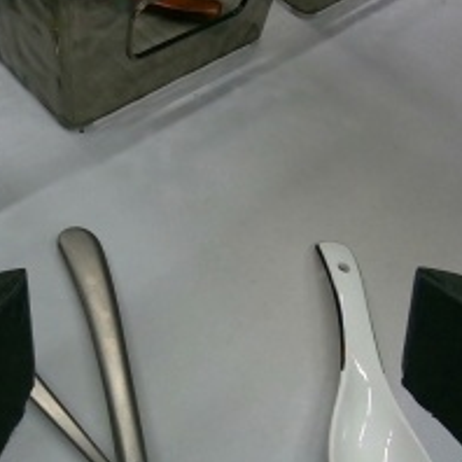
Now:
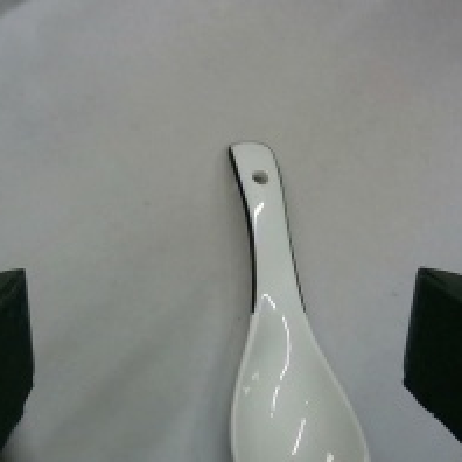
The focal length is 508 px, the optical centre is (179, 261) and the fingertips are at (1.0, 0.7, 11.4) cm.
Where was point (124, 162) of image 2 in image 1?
[236, 249]
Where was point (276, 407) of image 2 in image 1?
[363, 444]
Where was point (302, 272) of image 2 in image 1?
[380, 342]
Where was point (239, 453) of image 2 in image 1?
out of view
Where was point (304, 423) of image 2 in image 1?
[387, 458]
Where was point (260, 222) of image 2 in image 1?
[345, 300]
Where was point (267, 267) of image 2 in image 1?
[352, 334]
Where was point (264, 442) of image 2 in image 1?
out of view
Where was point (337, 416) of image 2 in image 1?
[413, 454]
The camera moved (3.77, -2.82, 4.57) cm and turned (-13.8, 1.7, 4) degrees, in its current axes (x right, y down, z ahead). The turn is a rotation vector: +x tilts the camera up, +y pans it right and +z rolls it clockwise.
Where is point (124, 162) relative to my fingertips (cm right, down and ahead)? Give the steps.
Same point in image 1: (236, 249)
Lens distortion: small
Without the rotation = (236, 249) rotated by (13.8, -1.7, -4) degrees = (217, 120)
Shift in x = 217 - 124 = 93 px
Pixels from centre = 217 - 179 = 38 px
Depth = (focal length · move right - pixels from centre · move ahead) / shift = (508 · 3.77 - 38 · 4.57) / 93 = (1915.16 - 173.66) / 93 = 1741.5 / 93 = 18.7 cm
Right of the camera = (x - centre x) · depth / focal length = (124 - 179) · 18.7 / 508 = -2.0 cm
Down from the camera = (y - centre y) · depth / focal length = (162 - 261) · 18.7 / 508 = -3.6 cm
Offset = (right, down, depth) - fingertips = (-2.0, -3.6, 18.7) - (1.0, 0.7, 11.4) = (-3.0, -4.3, 7.3) cm
Is that point where the fingertips would close? no
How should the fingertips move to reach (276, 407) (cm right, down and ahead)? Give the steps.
Same point in image 1: (363, 444)
Lens distortion: small
Without the rotation = (363, 444) rotated by (13.8, -1.7, -4) degrees = (345, 302)
Shift in y = 302 - 407 = -105 px
Pixels from centre = 302 - 261 = 41 px
Depth = (focal length · move down - pixels from centre · move ahead) / shift = (508 · (-2.82) - 41 · 4.57) / (-105) = (-1432.56 - 187.37) / (-105) = -1619.93 / (-105) = 15.4 cm
Right of the camera = (x - centre x) · depth / focal length = (276 - 179) · 15.4 / 508 = 2.9 cm
Down from the camera = (y - centre y) · depth / focal length = (407 - 261) · 15.4 / 508 = 4.4 cm
Offset = (right, down, depth) - fingertips = (2.9, 4.4, 15.4) - (1.0, 0.7, 11.4) = (1.9, 3.7, 4.0) cm
Is that point where the fingertips would close? no
